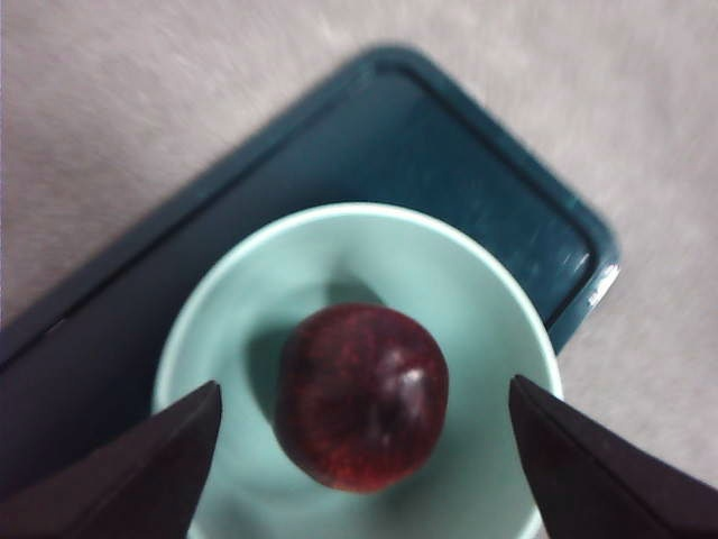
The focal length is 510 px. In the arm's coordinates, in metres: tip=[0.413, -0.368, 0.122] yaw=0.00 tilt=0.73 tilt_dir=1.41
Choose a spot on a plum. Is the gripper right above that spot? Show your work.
Plum: at (361, 396)
Going straight down, the gripper lands at: (358, 405)
Offset right in the picture ≈ 0.001 m
Offset up in the picture ≈ 0.002 m
Picture right, in the arm's axes = (cos(yaw), sin(yaw)) = (cos(0.00), sin(0.00)) = (1.000, 0.000)
Picture up, in the arm's axes = (-sin(yaw), cos(yaw)) = (0.000, 1.000)
Move = offset right × picture right + offset up × picture up = 0.001 × (1.000, 0.000) + 0.002 × (0.000, 1.000) = (0.001, 0.002) m
Target = tip + move = (0.413, -0.368) + (0.001, 0.002) = (0.414, -0.366) m
Distance to move = √(0.001² + 0.002²) = 0.002 m
Lined up (within 0.02 m)? 0.002 < 0.02, so yes
